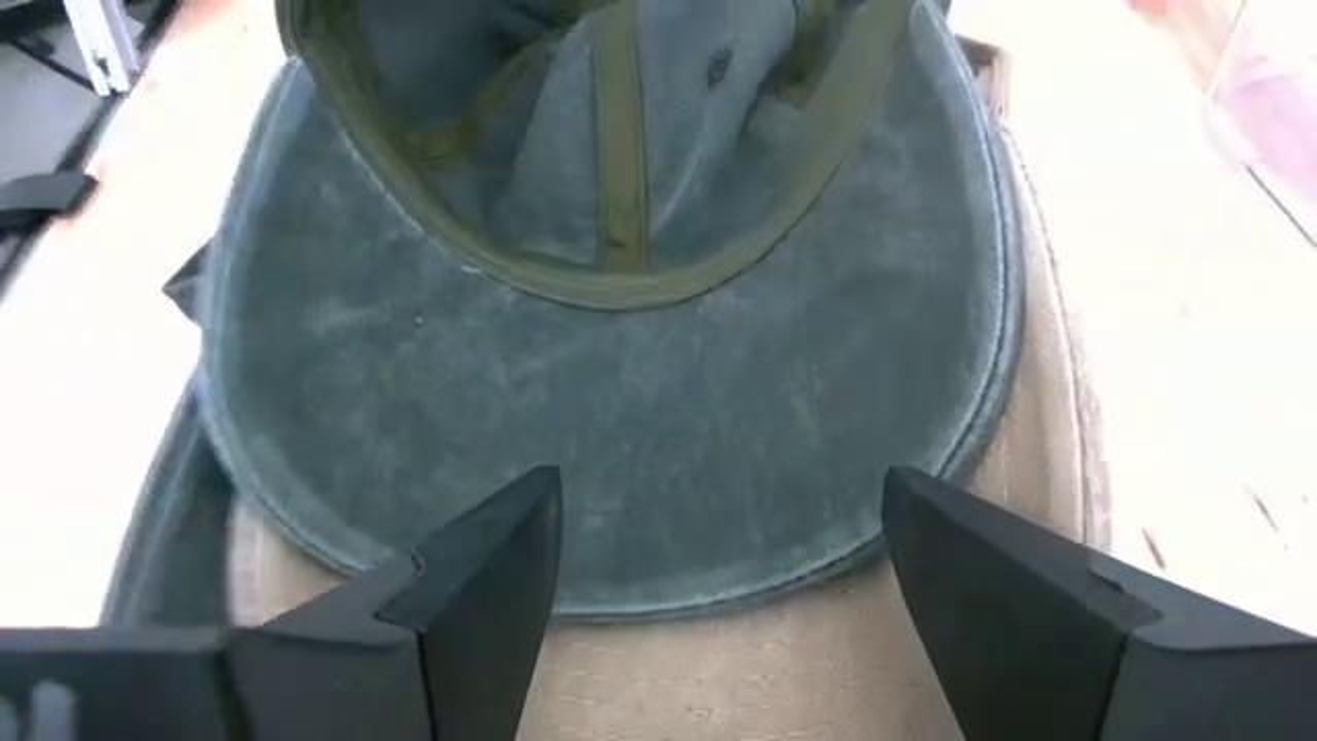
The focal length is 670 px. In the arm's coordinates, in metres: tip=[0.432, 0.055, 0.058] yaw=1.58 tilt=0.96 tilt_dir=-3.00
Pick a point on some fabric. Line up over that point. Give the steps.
Fabric: pixel (803, 667)
Where the gripper would land: (737, 537)
Offset right in the image ≈ 0.010 m
Offset up in the image ≈ -0.023 m
Image right, in the arm's axes = (cos(yaw), sin(yaw)) = (cos(1.58), sin(1.58)) = (-0.009, 1.000)
Image up, in the arm's axes = (-sin(yaw), cos(yaw)) = (-1.000, -0.009)
Move = offset right × image right + offset up × image up = 0.010 × (-0.009, 1.000) + (-0.023) × (-1.000, -0.009) = (0.023, 0.010) m
New position = tip + move = (0.432, 0.055) + (0.023, 0.010) = (0.455, 0.065) m
Distance to move = √(0.023² + 0.010²) = 0.025 m
Lined up before the move (within 0.02 m)? 0.025 ≥ 0.02, so no
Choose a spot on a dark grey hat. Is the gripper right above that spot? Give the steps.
Dark grey hat: pixel (614, 250)
Where the gripper would land: (737, 537)
Offset right in the image ≈ -0.031 m
Offset up in the image ≈ 0.091 m
Image right, in the arm's axes = (cos(yaw), sin(yaw)) = (cos(1.58), sin(1.58)) = (-0.009, 1.000)
Image up, in the arm's axes = (-sin(yaw), cos(yaw)) = (-1.000, -0.009)
Move = offset right × image right + offset up × image up = -0.031 × (-0.009, 1.000) + 0.091 × (-1.000, -0.009) = (-0.091, -0.032) m
New position = tip + move = (0.432, 0.055) + (-0.091, -0.032) = (0.341, 0.023) m
Distance to move = √((-0.091)² + (-0.032)²) = 0.096 m
Lined up (within 0.02 m)? 0.096 ≥ 0.02, so no
